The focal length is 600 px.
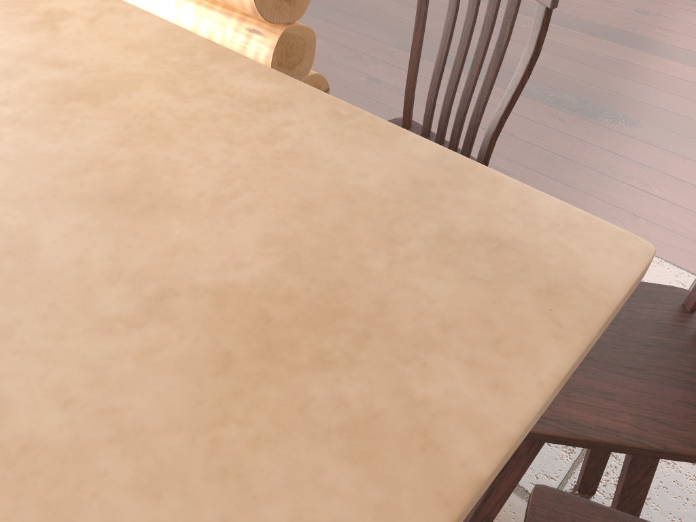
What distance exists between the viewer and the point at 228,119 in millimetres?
968

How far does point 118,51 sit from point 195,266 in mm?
621

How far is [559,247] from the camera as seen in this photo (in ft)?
2.46

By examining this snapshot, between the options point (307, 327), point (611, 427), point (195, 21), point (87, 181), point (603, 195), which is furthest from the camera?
point (195, 21)

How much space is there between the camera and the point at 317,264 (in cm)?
74

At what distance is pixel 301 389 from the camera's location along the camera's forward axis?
61cm

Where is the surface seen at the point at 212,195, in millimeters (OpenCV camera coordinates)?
(-187, -91, 832)

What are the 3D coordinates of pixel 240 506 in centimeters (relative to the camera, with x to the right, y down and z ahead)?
(-9, 21, 53)

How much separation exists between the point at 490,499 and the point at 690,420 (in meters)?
0.49

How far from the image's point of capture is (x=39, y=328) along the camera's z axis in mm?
671

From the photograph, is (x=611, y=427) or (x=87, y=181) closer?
(x=87, y=181)

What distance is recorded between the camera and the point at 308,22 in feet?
13.6

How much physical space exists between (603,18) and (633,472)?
377 cm

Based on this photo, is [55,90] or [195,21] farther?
[195,21]

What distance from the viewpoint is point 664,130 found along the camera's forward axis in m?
3.15

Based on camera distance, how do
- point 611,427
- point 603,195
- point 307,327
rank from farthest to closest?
point 603,195 > point 611,427 > point 307,327

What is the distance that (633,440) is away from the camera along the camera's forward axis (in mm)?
1000

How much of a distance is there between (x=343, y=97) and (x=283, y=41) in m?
0.52

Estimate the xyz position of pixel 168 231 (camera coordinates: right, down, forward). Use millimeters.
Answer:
(-233, -38, 781)

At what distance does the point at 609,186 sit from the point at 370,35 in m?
1.95

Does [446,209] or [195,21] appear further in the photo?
[195,21]

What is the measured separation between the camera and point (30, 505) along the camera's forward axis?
531mm

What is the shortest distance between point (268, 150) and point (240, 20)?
2.55 m
